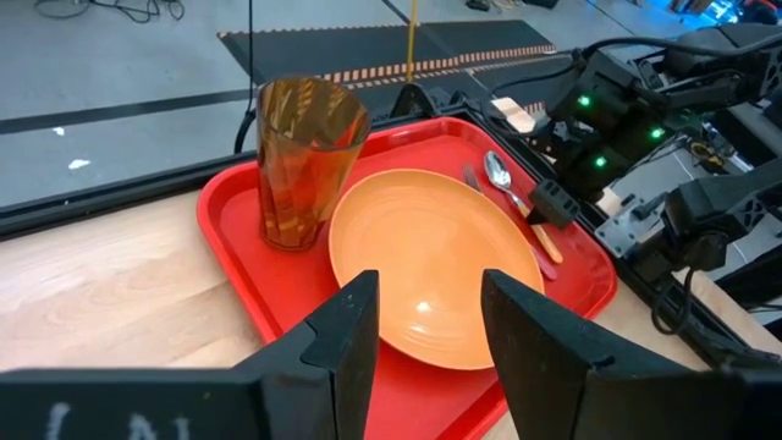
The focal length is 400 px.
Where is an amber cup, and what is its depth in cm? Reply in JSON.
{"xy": [313, 116], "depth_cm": 34.8}
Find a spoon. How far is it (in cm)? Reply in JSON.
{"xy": [495, 166], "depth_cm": 59.5}
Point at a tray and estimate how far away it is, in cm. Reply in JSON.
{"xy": [435, 402], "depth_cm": 35.7}
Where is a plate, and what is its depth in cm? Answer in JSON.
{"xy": [419, 230], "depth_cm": 47.3}
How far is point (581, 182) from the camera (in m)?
0.452
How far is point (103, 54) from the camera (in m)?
1.626
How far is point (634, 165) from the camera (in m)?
0.419
